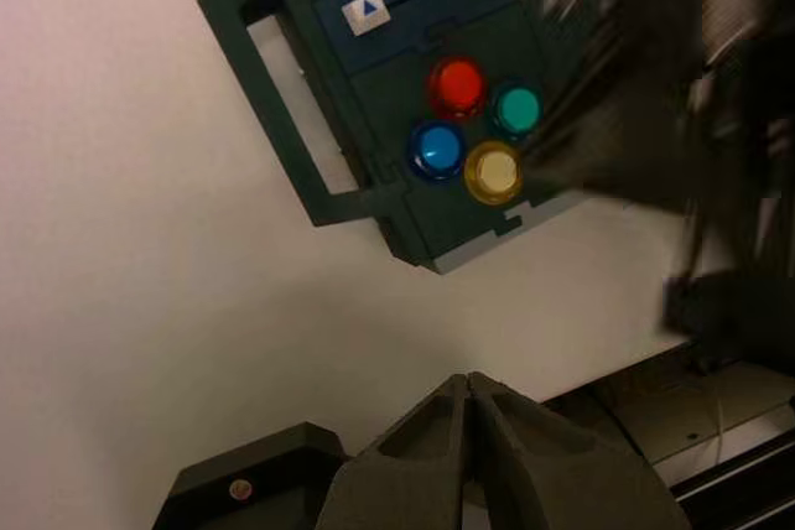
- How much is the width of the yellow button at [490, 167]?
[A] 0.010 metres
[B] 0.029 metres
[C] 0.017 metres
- B
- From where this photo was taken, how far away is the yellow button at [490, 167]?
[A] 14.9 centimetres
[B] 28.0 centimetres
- B
